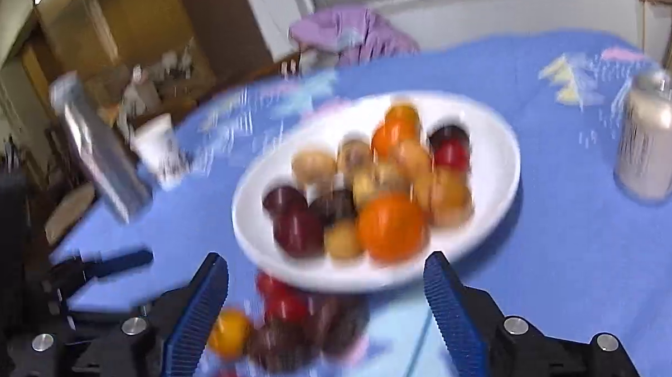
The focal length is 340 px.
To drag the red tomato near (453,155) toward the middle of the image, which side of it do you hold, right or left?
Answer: Left
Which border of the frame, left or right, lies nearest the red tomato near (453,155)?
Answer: Right
